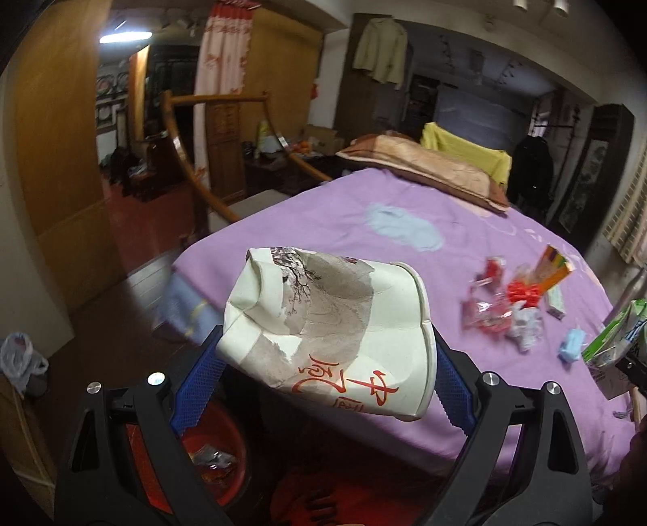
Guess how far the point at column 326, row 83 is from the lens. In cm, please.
Roughly 212.1 cm from the viewpoint.
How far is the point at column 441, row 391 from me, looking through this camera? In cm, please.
Around 8.1 cm.
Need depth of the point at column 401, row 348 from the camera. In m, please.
Roughly 0.089 m.
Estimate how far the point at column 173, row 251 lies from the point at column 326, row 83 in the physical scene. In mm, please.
Roughly 2157 mm.
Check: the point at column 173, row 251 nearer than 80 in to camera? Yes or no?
yes
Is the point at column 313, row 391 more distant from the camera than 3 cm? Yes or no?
yes
